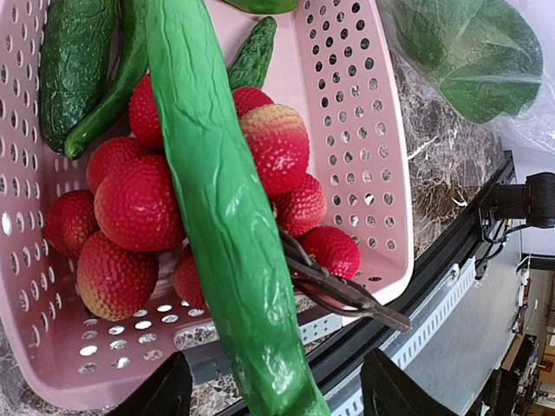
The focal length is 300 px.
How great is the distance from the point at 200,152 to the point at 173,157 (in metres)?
0.011

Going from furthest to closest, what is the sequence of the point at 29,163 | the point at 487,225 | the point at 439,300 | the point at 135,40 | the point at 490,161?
the point at 490,161 → the point at 487,225 → the point at 439,300 → the point at 135,40 → the point at 29,163

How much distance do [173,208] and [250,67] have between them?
0.117 metres

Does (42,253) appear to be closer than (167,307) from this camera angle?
Yes

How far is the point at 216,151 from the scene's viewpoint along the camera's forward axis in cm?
8.6

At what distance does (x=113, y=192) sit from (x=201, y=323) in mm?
77

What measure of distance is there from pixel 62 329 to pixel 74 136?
95 mm

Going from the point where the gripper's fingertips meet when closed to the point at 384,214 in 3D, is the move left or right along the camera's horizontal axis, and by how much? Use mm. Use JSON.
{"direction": "right", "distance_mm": 71}

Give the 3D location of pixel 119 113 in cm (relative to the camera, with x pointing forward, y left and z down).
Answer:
(13.6, 7.8, -5.0)

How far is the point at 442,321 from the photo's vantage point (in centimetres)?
34.8

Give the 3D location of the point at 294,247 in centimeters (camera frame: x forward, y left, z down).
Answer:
(12.0, -1.0, 1.6)

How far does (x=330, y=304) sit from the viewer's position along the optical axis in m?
0.120

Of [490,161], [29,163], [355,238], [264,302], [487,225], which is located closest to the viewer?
[264,302]

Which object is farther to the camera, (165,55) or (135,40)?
(135,40)

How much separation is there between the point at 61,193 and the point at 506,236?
0.645 metres

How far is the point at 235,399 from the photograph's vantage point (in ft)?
0.657

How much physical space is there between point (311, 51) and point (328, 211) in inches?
5.02

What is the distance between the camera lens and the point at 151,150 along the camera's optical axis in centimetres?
12.2

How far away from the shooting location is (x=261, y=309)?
86mm

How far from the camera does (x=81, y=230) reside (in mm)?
117

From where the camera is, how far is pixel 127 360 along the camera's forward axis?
101 millimetres

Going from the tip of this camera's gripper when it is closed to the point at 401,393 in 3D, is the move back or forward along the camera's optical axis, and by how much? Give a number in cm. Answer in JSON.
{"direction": "back", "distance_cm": 3.1}

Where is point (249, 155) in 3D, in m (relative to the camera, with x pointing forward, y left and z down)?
(0.091, 0.006, -0.017)

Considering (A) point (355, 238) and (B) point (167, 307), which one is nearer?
(B) point (167, 307)

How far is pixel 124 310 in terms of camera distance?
0.110 meters

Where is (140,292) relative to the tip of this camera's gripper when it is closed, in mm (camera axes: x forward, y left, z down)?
(21, 57, -19)

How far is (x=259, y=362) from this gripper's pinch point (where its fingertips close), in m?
0.010
